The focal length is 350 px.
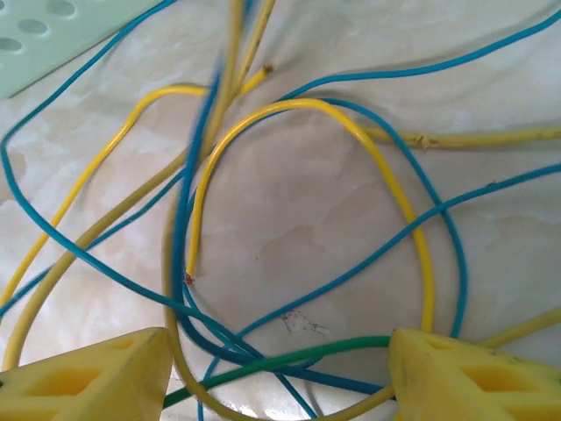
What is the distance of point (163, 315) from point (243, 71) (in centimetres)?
9.3

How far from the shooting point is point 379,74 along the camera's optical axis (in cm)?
10.6

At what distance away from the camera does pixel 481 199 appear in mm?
94

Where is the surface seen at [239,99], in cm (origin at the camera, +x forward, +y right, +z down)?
(12.3, -1.5, -4.1)

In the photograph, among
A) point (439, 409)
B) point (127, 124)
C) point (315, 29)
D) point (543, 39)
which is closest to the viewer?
point (439, 409)

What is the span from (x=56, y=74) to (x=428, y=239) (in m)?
0.172

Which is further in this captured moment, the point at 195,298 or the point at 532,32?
the point at 195,298

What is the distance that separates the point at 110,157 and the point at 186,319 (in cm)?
7.5

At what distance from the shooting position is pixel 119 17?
0.445ft

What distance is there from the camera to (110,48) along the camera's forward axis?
0.146 m

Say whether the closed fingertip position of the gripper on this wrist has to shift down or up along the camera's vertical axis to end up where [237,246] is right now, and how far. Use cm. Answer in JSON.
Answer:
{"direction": "up", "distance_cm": 2.4}

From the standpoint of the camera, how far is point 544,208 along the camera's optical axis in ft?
0.292

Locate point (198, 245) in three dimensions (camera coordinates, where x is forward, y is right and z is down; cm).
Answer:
(12.5, -3.0, 1.1)

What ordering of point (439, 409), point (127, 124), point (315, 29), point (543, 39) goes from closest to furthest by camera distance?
1. point (439, 409)
2. point (543, 39)
3. point (315, 29)
4. point (127, 124)

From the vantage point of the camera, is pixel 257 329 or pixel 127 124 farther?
pixel 127 124

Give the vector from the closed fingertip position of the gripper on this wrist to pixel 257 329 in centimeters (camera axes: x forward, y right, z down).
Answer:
(2.1, -0.8, 0.3)

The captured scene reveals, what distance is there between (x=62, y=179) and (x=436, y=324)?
158mm

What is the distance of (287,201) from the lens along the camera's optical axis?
0.114 m

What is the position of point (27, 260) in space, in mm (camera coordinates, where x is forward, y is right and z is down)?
(156, -115, 21)

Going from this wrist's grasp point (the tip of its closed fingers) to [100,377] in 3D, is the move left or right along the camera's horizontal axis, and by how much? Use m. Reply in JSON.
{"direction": "left", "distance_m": 0.036}

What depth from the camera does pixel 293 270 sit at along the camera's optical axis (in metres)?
0.112

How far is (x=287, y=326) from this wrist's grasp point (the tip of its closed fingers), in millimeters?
18

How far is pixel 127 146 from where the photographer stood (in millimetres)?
140

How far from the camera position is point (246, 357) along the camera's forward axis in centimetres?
11.2

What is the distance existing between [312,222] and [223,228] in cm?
3.2

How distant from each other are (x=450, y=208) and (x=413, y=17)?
0.059m

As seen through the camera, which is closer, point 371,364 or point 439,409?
point 439,409
